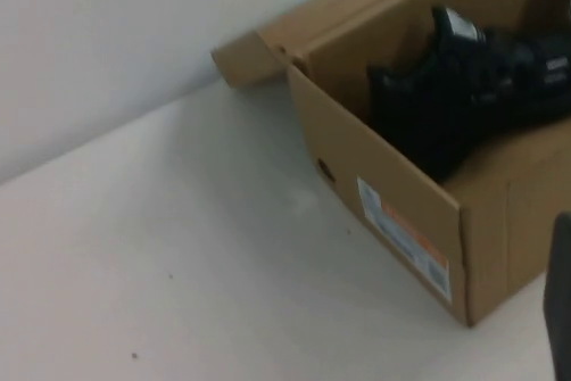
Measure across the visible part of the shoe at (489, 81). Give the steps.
Actual size ≈ 12.5 cm
Edges: (452, 10), (514, 128)
Size in pixels = √((514 − 452)² + (128 − 10)²) = 133 px
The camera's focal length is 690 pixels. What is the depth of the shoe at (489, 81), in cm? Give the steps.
Depth = focal length × actual size / size in pixels = 690 × 12.5 / 133 = 64.8 cm
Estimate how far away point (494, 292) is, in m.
0.499
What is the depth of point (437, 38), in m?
0.602
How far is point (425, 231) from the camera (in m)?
0.484
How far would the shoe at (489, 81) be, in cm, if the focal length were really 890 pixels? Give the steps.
Depth = focal length × actual size / size in pixels = 890 × 12.5 / 133 = 83.6 cm
